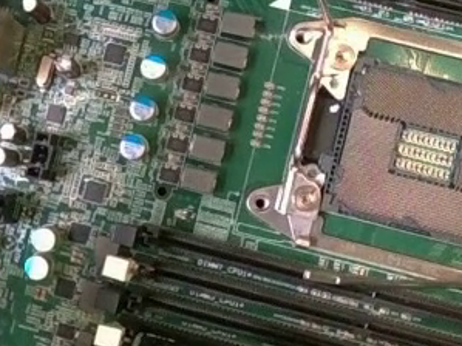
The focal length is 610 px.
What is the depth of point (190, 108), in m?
0.20
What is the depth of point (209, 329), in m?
0.20
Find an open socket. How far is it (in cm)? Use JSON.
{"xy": [431, 150], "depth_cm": 19.6}
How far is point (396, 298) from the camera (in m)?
0.19
